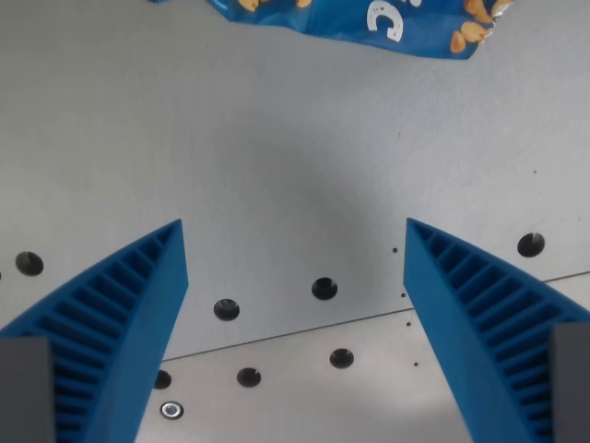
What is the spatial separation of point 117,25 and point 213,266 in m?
0.158

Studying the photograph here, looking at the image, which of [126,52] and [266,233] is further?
[266,233]

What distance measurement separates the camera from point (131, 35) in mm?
312

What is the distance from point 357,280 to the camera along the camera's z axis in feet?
1.256

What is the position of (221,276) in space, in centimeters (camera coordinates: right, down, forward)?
(-5.2, 3.3, 37.9)

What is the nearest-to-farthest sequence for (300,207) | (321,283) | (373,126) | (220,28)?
(220,28) → (373,126) → (300,207) → (321,283)

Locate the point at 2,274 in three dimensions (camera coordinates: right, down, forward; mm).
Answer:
(-197, 31, 375)

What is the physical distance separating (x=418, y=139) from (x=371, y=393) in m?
0.200

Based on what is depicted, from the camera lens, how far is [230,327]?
1.304 feet

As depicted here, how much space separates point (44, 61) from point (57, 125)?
3.7cm

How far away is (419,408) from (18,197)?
0.322 meters

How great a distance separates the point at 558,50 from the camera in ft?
1.049

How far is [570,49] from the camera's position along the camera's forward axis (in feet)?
1.049

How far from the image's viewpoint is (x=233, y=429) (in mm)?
438

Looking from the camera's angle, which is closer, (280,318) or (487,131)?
(487,131)

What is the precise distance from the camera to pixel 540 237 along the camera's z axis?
0.371 meters

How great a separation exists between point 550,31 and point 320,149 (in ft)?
0.474

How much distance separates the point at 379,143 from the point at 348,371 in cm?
17.6

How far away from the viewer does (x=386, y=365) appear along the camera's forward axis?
1.359 feet

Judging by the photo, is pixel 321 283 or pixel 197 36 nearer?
pixel 197 36

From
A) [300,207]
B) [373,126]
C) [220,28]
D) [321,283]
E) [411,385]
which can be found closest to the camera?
[220,28]

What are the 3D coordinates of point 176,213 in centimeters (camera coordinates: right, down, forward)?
(-7.8, -0.9, 35.8)

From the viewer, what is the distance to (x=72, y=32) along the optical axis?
310mm
